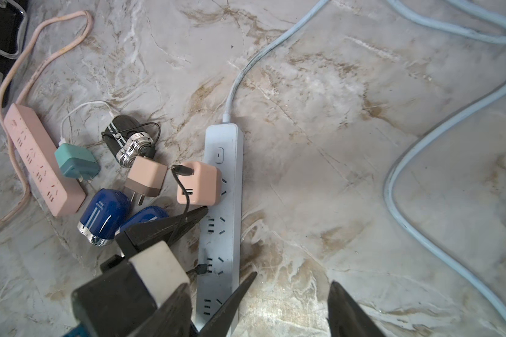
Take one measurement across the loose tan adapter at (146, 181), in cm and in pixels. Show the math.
True span ≈ 4.7 cm
Edges: (128, 174), (161, 188)
Span in the image = √((161 − 128)² + (188 − 174)²) = 36 px
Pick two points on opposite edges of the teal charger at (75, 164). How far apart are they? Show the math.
True span ≈ 4.9 cm
Edges: (72, 178), (81, 146)
Span in the image = √((81 − 72)² + (178 − 146)²) = 33 px
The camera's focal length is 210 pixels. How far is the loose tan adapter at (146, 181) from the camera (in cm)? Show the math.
Depth = focal length × true span ÷ span in the image = 210 × 4.7 ÷ 36 = 27.4 cm
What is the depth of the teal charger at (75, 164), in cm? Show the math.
Depth = focal length × true span ÷ span in the image = 210 × 4.9 ÷ 33 = 31.2 cm
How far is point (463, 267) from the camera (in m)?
0.196
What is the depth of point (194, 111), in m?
0.301
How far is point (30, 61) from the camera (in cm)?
41.8
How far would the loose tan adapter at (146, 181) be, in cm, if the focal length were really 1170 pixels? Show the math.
Depth = focal length × true span ÷ span in the image = 1170 × 4.7 ÷ 36 = 152.8 cm
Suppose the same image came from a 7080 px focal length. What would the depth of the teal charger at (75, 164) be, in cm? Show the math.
Depth = focal length × true span ÷ span in the image = 7080 × 4.9 ÷ 33 = 1051.3 cm
